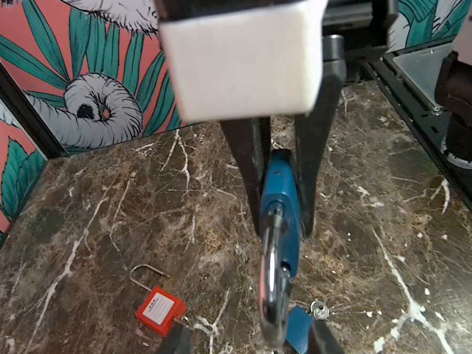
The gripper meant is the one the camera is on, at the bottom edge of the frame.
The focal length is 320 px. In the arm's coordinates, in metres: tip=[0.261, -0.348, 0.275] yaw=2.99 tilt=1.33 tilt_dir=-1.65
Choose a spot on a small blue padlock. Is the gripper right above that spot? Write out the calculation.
Small blue padlock: pixel (301, 319)
Spot straight below the gripper: below the image
Error right in the image ≈ -0.003 m
Error up in the image ≈ 0.111 m
Image right, in the arm's axes = (cos(yaw), sin(yaw)) = (cos(2.99), sin(2.99)) = (-0.989, 0.151)
Image up, in the arm's axes = (-sin(yaw), cos(yaw)) = (-0.151, -0.989)
Move = error right * image right + error up * image up = -0.003 * (-0.989, 0.151) + 0.111 * (-0.151, -0.989) = (-0.014, -0.110) m
New position = tip + move = (0.261, -0.348) + (-0.014, -0.110) = (0.247, -0.458) m
Distance to move = sqrt((-0.014)^2 + (-0.110)^2) = 0.111 m
Lined up (within 0.02 m)? 0.111 >= 0.02, so no
